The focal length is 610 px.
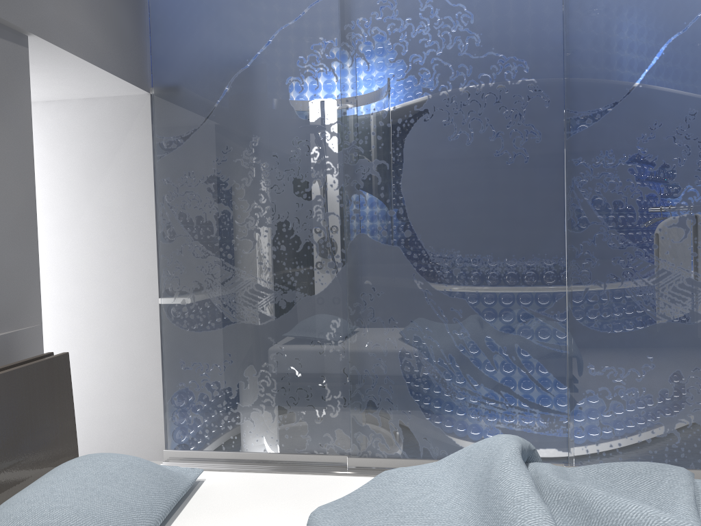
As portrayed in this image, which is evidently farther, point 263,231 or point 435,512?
point 263,231

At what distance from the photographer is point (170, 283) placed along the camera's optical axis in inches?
128

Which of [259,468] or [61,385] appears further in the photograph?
[259,468]

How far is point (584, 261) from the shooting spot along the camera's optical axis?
9.43 ft

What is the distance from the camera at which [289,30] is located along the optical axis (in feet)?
10.1

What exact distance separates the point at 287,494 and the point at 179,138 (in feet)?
6.75

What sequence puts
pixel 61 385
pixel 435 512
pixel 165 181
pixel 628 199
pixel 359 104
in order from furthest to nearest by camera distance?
pixel 165 181 > pixel 359 104 > pixel 628 199 > pixel 61 385 > pixel 435 512

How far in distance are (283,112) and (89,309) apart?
1.53 m

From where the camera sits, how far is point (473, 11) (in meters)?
2.92

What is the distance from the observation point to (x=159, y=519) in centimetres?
161

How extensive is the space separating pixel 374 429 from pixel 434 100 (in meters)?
1.68

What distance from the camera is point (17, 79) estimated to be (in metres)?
2.24

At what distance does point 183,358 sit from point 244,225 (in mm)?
794

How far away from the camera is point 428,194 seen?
300cm

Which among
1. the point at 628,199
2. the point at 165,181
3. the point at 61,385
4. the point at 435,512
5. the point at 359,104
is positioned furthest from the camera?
the point at 165,181

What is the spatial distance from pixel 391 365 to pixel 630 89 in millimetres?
1729

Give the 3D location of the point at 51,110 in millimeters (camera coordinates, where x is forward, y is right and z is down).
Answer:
(3347, -1648, -840)

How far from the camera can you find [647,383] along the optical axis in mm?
2854

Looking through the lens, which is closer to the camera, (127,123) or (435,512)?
(435,512)

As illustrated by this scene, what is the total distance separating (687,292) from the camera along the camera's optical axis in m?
2.81

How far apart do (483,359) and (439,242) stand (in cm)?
62

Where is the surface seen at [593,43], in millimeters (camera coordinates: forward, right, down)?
(2820, 1131, -1019)

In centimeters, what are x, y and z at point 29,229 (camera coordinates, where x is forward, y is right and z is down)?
(229, -121, -13)
